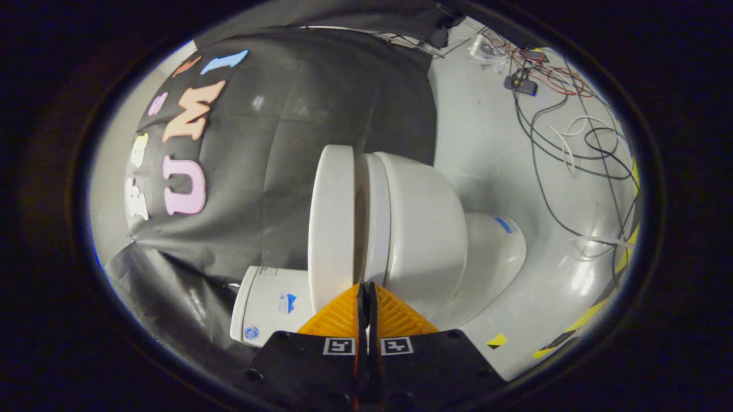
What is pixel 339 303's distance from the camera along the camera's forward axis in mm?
106

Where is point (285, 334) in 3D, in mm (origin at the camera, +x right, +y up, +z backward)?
(-40, -65, -63)

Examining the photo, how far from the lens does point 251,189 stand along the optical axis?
0.613 metres

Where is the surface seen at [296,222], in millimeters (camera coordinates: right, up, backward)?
(-282, -41, -679)

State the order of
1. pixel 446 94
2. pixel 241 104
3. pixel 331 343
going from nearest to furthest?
pixel 331 343, pixel 241 104, pixel 446 94

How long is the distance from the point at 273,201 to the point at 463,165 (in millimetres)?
676

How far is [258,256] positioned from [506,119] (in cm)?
102.9

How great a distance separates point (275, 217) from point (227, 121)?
0.535 meters

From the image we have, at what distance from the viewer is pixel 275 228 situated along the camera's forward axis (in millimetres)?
670

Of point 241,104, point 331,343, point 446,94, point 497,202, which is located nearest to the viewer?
point 331,343

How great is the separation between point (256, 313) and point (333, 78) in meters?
0.929

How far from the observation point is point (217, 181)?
58.0cm

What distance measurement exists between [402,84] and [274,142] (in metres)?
0.595

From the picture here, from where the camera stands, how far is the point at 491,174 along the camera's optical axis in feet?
1.297

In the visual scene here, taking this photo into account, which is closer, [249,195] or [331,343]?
[331,343]

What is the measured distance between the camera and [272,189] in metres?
0.628

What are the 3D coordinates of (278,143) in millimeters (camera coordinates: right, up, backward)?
(-338, 294, -582)

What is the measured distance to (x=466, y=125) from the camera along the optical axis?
0.499 metres

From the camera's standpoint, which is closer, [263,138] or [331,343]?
[331,343]

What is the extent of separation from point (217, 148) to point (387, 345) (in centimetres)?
88.5

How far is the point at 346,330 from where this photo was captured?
0.080 metres

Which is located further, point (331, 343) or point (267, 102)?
point (267, 102)

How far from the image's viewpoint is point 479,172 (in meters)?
0.442
